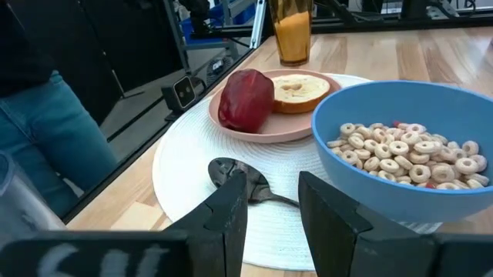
Q1. Estimate the fruit at (247, 96)'s real width, not how big it looks in the image. [centimeters] Leave out the unit.
A1. 6.6

Q2. For the log: distance between the fruit at (247, 96) and the dark spoon at (223, 165) in centimeters? Leave out the unit.
A2. 8.8

Q3. Give me the depth of the fruit at (247, 96). [centimeters] Leave out the unit.
A3. 30.0

Q4. depth from camera for the dark spoon
[centimeters] Leave out the unit.
A4. 28.0

Q5. How far off is the blue bowl from whoever took this picture in centimeters? Leave out the unit.
A5. 23.6

